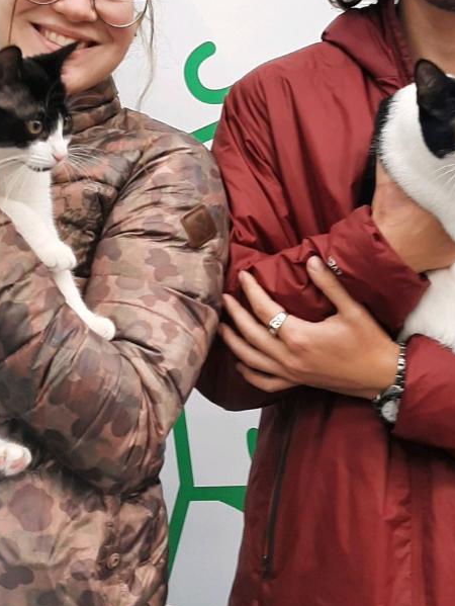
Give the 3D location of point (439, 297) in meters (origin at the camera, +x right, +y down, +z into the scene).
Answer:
(0.25, -0.01, 1.19)

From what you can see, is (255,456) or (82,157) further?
(255,456)

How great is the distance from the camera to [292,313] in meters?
1.18

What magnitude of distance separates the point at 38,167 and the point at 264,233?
297 mm

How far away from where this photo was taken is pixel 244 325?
3.88 feet

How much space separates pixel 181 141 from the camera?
1.20 metres

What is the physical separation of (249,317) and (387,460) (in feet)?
0.77

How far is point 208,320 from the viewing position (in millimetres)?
1147

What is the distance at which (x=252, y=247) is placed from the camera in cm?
123

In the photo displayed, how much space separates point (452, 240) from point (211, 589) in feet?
3.17

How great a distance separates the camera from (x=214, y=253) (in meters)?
1.16

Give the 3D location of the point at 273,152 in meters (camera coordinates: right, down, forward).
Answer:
(0.06, -0.19, 1.26)

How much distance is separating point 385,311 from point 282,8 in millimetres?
761

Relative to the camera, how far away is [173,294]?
3.67ft

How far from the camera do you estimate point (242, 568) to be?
1.35m

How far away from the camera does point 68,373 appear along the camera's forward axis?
1.03 metres

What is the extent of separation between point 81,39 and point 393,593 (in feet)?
2.42

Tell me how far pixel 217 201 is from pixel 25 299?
27 centimetres

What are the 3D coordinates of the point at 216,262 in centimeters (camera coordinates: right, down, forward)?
(-1, -5, 116)
